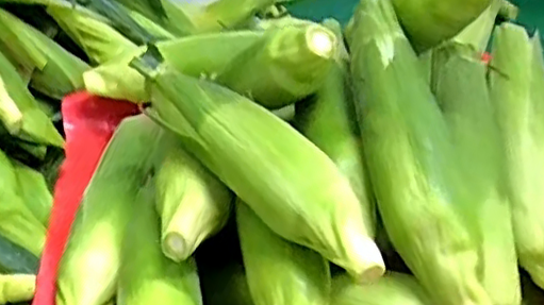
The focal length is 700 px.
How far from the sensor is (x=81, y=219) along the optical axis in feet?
1.821

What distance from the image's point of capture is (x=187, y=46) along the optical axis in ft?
2.154

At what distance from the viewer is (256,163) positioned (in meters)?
0.429

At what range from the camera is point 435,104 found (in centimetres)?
48.4

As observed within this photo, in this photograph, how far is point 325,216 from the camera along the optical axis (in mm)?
401

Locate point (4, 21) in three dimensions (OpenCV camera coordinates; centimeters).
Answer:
(-26.2, -12.8, 68.6)

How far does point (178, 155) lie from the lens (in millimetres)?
504

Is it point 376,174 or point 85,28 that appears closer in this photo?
point 376,174

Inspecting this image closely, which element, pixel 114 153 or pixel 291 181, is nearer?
pixel 291 181

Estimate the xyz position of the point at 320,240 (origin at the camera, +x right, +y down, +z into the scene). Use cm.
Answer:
(2.9, 5.2, 40.7)

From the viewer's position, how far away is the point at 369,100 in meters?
0.483

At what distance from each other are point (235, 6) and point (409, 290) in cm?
75.3

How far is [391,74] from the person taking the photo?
48.5cm

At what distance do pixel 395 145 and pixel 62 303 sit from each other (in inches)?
10.36

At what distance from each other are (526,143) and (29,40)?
481 millimetres

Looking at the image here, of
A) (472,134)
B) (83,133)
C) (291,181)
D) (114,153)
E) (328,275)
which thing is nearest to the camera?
(291,181)

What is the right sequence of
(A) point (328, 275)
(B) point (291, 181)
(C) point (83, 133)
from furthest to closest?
(C) point (83, 133), (A) point (328, 275), (B) point (291, 181)

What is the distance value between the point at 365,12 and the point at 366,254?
21.5 cm

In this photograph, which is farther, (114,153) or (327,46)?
(114,153)

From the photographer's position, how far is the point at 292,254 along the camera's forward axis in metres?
0.446

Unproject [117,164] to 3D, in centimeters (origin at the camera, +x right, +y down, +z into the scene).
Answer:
(-13.6, 1.0, 61.5)

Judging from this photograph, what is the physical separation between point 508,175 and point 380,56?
12.7cm

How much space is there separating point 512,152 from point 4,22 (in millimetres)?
489
